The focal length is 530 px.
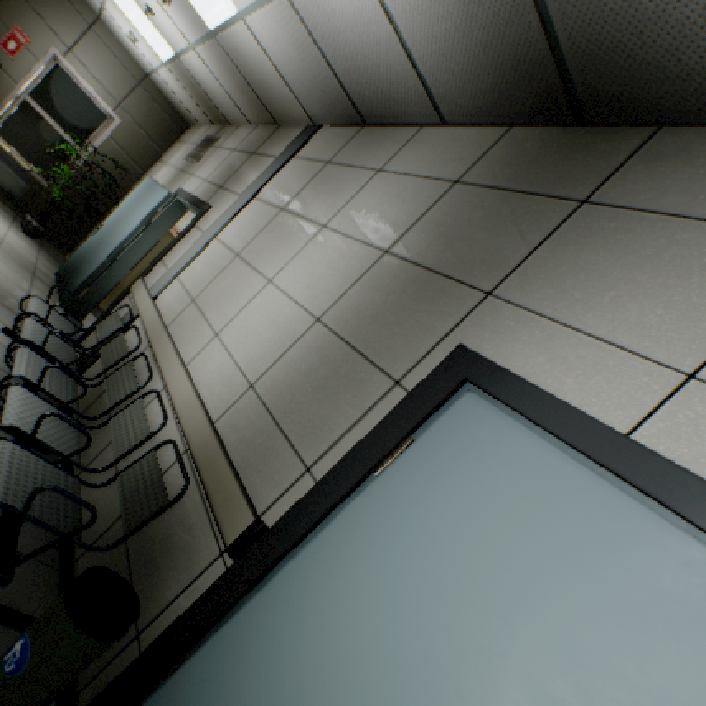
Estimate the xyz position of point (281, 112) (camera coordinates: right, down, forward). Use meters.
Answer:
(-0.73, -2.30, 5.42)

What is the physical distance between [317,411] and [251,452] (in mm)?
376

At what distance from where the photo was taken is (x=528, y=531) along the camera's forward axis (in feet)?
4.54

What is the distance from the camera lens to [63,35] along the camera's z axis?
8.68 meters

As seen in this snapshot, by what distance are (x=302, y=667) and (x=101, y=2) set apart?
30.8 feet

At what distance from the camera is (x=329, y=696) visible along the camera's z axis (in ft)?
4.46

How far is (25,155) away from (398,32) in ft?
28.0

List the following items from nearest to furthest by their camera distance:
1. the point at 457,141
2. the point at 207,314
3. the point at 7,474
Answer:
the point at 7,474 → the point at 457,141 → the point at 207,314

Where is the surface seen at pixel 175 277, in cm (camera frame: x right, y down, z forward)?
(-159, -65, 469)

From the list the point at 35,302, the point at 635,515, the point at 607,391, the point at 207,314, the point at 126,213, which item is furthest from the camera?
the point at 126,213

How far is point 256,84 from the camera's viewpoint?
537cm

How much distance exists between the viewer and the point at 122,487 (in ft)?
8.44

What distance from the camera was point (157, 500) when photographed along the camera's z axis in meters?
2.36

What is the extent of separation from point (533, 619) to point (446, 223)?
187 cm

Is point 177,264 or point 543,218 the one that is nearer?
point 543,218

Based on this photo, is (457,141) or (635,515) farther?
(457,141)

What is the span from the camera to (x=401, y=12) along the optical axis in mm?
2858

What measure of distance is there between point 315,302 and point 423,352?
0.95m

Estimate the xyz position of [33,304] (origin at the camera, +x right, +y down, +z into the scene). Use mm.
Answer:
(-2721, -405, 4343)

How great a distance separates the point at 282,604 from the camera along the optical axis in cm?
166

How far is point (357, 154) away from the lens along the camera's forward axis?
394 cm

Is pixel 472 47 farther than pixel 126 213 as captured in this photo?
No

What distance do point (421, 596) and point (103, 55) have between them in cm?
1034
